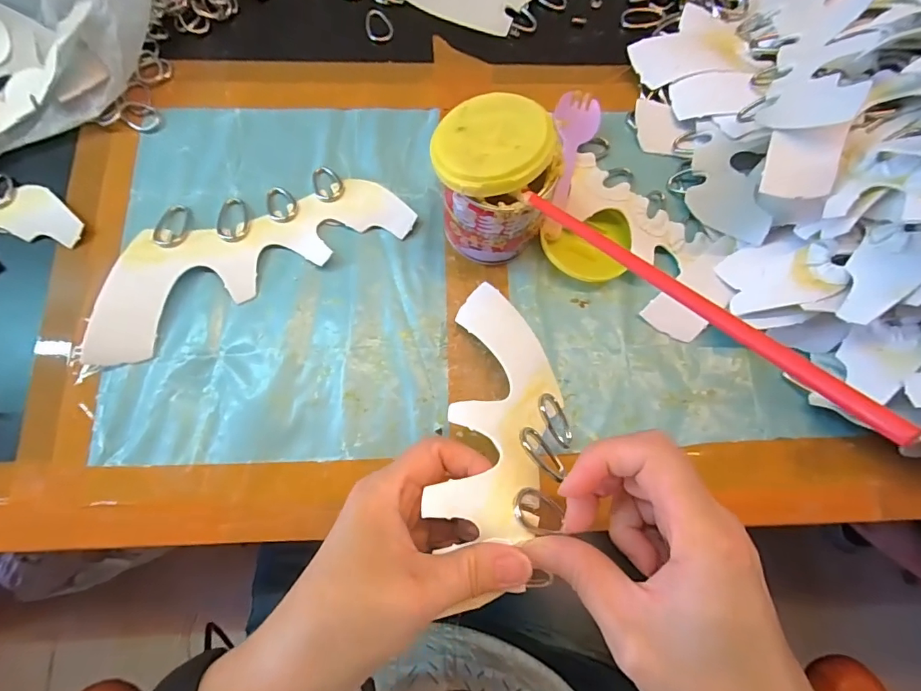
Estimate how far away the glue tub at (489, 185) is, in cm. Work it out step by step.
Edge pixels: (494, 92), (494, 264)
Real size ≈ 10.3 cm
Size in the image = 264 - 92 = 172 px
Focal length ≈ 470 px
Depth = focal length · real size / size in the image = 470 · 10.3 / 172 = 28.1 cm
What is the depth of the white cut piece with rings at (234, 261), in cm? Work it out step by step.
Edge pixels: (80, 362), (407, 205)
Real size ≈ 23.5 cm
Size in the image = √((407 - 80)² + (362 - 205)²) = 363 px
Depth = focal length · real size / size in the image = 470 · 23.5 / 363 = 30.4 cm
